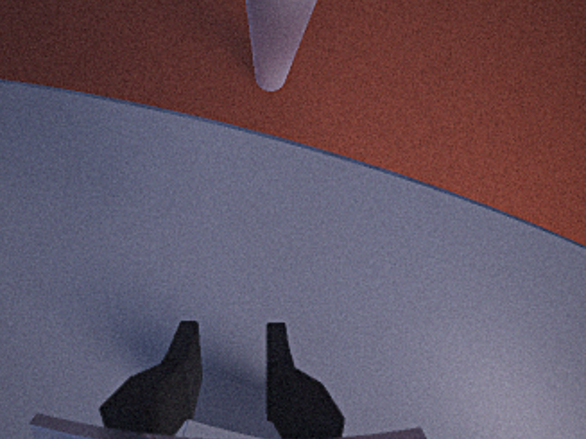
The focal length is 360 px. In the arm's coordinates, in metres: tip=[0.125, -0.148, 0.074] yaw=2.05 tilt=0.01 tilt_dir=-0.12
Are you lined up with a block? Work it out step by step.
Block: at (230, 413)
Spot straight below the gripper: (241, 292)
Gap right in the image: about -0.006 m
Gap up in the image: about -0.059 m
Image right, in the arm's axes = (cos(yaw), sin(yaw)) = (cos(2.05), sin(2.05)) = (-0.461, 0.887)
Image up, in the arm's axes = (-sin(yaw), cos(yaw)) = (-0.887, -0.461)
Move = gap right * image right + gap up * image up = -0.006 * (-0.461, 0.887) + (-0.059) * (-0.887, -0.461) = (0.055, 0.022) m
New position = tip + move = (0.125, -0.148) + (0.055, 0.022) = (0.180, -0.126) m
Length of the move = sqrt(0.055^2 + 0.022^2) = 0.059 m
Lined up (within 0.02 m)? 0.059 >= 0.02, so no
